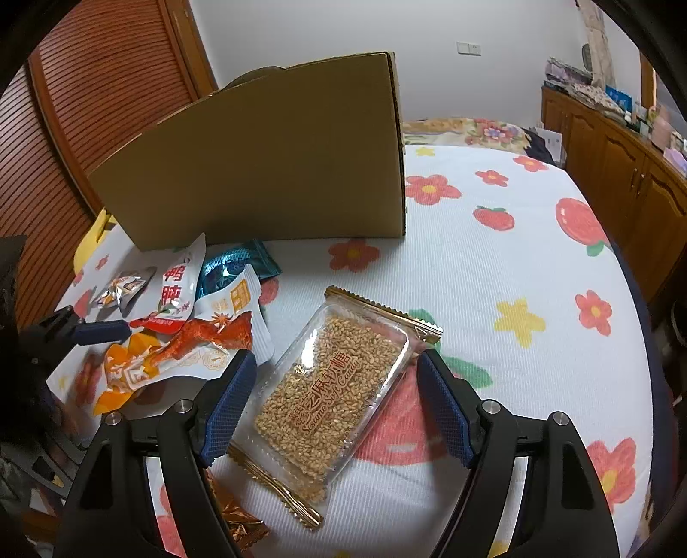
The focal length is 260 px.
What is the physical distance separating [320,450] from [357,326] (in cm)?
5.7

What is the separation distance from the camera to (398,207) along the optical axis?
15.9 centimetres

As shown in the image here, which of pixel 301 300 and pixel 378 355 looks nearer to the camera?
pixel 378 355

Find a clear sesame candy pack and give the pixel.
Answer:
[333,397]

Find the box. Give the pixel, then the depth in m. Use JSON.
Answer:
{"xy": [275, 159], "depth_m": 0.144}

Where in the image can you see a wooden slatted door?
[86,107]

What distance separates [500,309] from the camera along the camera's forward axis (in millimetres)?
127

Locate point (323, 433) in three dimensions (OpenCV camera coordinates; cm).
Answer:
(-0.5, 6.0, 9.5)

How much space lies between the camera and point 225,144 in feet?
0.451

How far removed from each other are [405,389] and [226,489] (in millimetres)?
102

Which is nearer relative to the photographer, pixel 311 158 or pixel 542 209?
pixel 311 158

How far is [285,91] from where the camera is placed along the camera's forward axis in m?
0.107

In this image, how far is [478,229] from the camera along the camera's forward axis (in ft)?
0.559

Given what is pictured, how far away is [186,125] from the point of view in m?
0.125

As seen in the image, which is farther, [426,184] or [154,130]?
[426,184]

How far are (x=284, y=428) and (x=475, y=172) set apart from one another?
26.7cm

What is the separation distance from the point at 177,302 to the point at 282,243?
0.092 m

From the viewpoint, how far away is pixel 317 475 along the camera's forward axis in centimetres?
8.6

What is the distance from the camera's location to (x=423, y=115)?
1611 millimetres

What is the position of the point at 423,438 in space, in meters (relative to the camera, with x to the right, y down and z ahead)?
(0.038, 0.067, 0.096)
